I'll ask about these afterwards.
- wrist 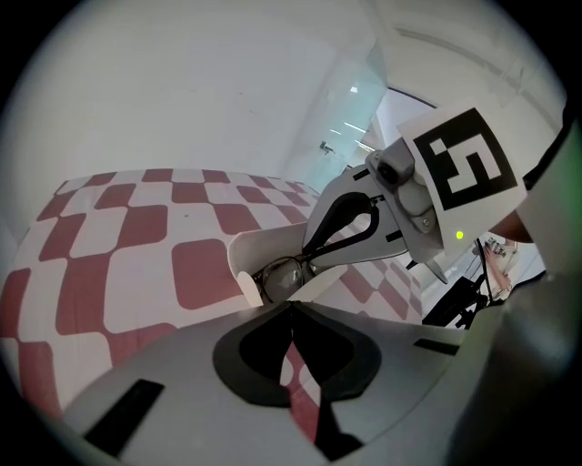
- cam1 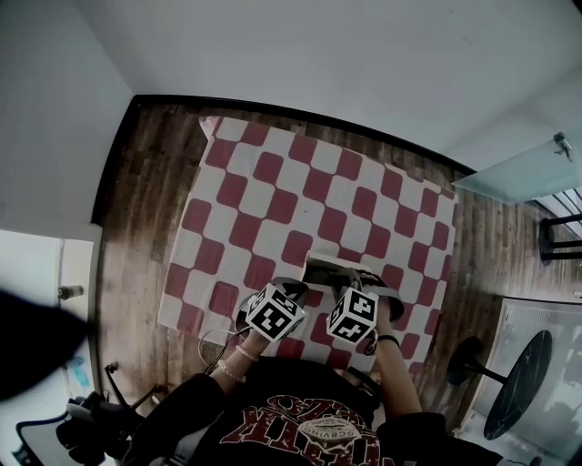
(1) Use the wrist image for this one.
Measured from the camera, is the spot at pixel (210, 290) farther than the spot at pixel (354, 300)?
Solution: No.
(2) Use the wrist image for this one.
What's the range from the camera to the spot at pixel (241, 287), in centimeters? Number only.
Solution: 13.1
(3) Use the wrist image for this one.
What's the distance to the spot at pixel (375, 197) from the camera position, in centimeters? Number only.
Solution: 11.2
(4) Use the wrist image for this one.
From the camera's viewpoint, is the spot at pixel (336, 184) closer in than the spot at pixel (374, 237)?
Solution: No.
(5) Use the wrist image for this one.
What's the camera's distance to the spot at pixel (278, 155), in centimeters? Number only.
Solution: 107.8
